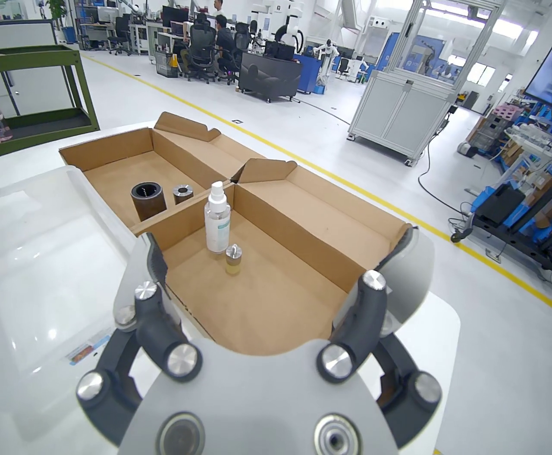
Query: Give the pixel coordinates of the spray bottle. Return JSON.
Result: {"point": [217, 219]}
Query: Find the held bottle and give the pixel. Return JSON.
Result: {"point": null}
